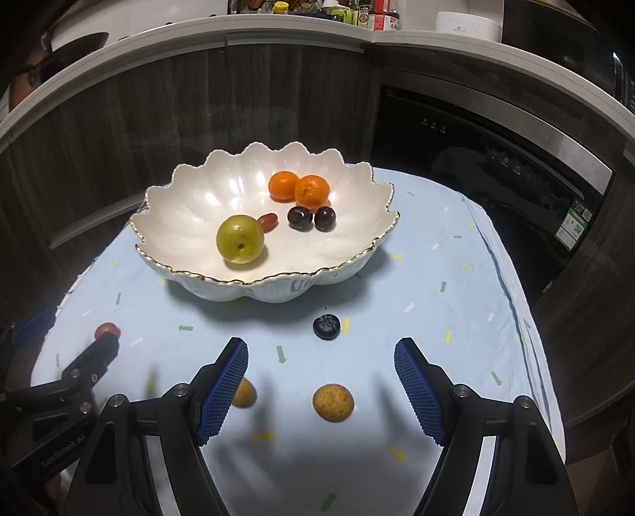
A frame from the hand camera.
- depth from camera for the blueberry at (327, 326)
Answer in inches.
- 7.6 inches
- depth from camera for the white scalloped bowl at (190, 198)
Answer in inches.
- 11.2 inches
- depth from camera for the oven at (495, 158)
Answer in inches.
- 13.5 inches
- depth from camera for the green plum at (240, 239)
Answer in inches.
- 8.5 inches
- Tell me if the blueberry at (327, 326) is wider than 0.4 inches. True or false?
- True
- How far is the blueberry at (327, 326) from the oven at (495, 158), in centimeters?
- 44.9 centimeters
